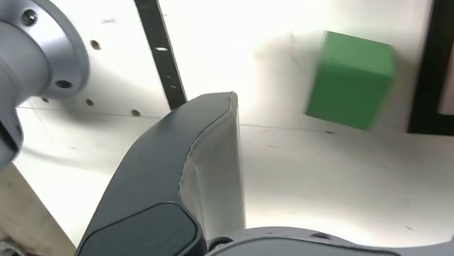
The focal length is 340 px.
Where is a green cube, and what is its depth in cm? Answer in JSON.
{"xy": [356, 70], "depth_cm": 17.9}
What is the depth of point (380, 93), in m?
0.18
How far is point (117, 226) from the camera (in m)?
0.07
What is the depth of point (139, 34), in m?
0.26
